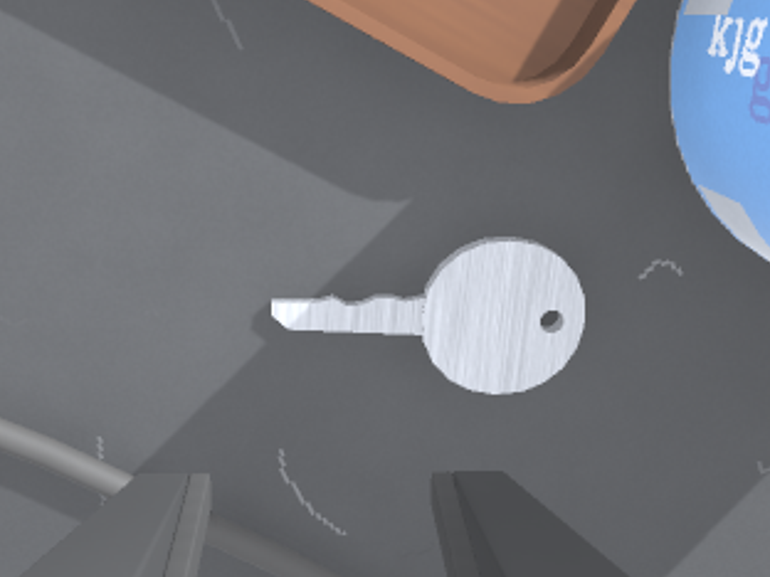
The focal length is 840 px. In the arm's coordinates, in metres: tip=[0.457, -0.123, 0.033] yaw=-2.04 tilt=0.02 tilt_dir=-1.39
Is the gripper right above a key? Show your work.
Key: pixel (472, 314)
Going straight down, the gripper lands at: (315, 334)
Error right in the picture ~ 0.026 m
Error up in the picture ~ 0.004 m
Picture right, in the arm's axes = (cos(yaw), sin(yaw)) = (cos(-2.04), sin(-2.04)) = (-0.452, -0.892)
Picture up, in the arm's axes = (-sin(yaw), cos(yaw)) = (0.892, -0.452)
Move = error right * picture right + error up * picture up = 0.026 * (-0.452, -0.892) + 0.004 * (0.892, -0.452) = (-0.008, -0.025) m
Target = tip + move = (0.457, -0.123) + (-0.008, -0.025) = (0.449, -0.148) m
Length of the move = sqrt((-0.008)**2 + (-0.025)**2) = 0.026 m
Lined up (within 0.02 m)? 0.026 >= 0.02, so no
